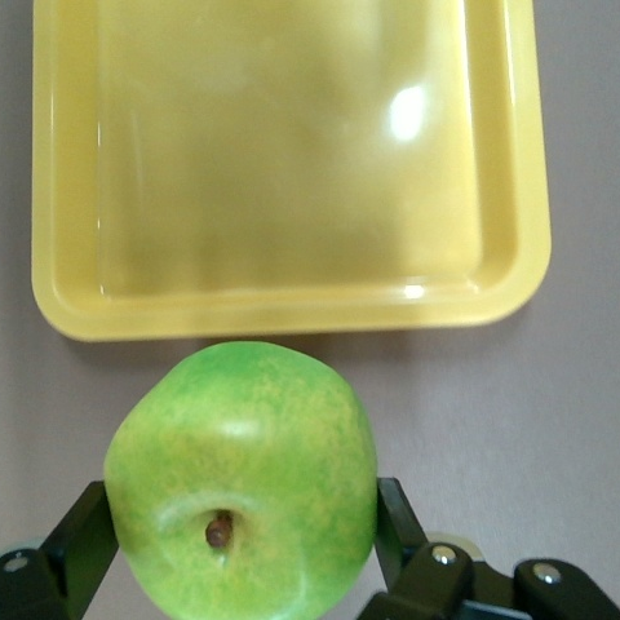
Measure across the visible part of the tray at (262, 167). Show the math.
True size ≈ 25.7 cm
Edges: (32, 170), (544, 170)
Apparent size = 544 - 32 = 512 px
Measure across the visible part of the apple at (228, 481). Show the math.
True size ≈ 7.1 cm
Edges: (105, 481), (375, 481)
Apparent size = 375 - 105 = 270 px
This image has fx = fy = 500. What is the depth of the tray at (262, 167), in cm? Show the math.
Depth = focal length · true size / apparent size = 500 · 25.7 / 512 = 25.1 cm
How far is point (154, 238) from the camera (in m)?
0.29
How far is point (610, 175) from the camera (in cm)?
24.7
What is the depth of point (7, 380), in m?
0.30
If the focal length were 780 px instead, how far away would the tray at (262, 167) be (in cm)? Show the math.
Depth = focal length · true size / apparent size = 780 · 25.7 / 512 = 39.2 cm
